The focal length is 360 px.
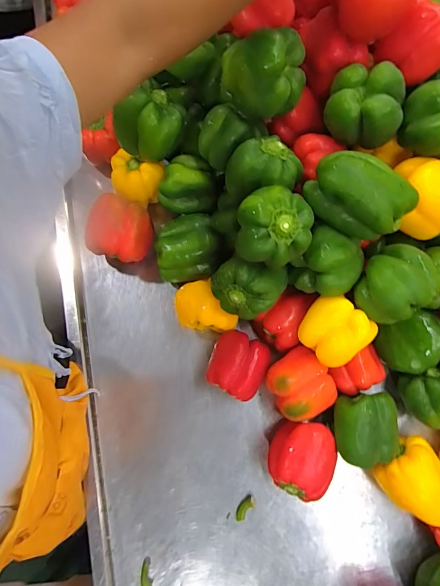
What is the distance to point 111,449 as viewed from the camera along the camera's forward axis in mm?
541

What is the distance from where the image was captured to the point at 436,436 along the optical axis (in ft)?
1.824

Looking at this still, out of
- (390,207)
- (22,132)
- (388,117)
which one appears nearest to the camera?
(22,132)

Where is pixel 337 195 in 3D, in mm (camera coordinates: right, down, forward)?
(133, -111, 411)

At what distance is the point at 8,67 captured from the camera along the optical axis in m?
0.233

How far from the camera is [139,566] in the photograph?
1.654 ft

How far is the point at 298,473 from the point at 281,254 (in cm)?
28.6

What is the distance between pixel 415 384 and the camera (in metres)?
0.508

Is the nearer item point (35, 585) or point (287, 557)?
point (287, 557)

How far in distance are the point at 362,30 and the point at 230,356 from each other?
440 mm

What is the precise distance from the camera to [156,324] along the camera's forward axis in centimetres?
59.8

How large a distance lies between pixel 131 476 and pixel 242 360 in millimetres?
242

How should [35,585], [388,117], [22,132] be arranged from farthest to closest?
[35,585], [388,117], [22,132]

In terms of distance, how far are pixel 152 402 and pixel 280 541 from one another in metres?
0.270

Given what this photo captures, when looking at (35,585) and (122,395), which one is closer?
(122,395)

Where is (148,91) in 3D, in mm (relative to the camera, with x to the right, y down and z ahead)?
(-98, -276, 494)

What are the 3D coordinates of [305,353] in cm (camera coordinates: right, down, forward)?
(11.9, 8.5, 50.5)

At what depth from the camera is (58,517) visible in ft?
1.454

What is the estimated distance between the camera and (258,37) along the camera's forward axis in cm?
42.7

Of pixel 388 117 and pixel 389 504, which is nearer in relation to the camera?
pixel 388 117

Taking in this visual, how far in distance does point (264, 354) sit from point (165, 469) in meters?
0.229

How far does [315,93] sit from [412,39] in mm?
121

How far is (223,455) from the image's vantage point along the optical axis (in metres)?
0.546
